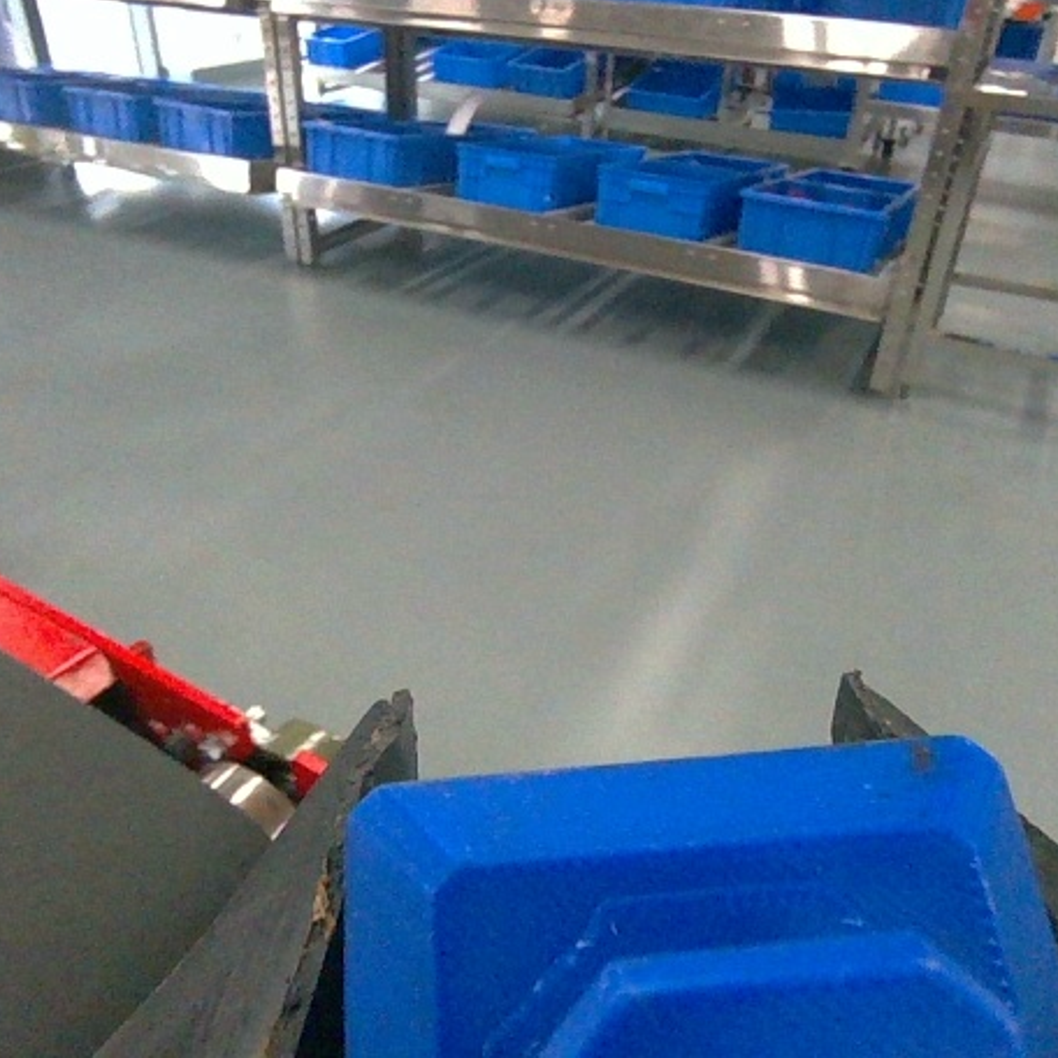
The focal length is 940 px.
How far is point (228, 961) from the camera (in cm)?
6.4
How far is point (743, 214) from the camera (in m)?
2.362
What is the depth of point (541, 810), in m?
0.064
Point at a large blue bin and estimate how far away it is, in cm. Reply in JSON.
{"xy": [810, 901], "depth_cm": 6.1}
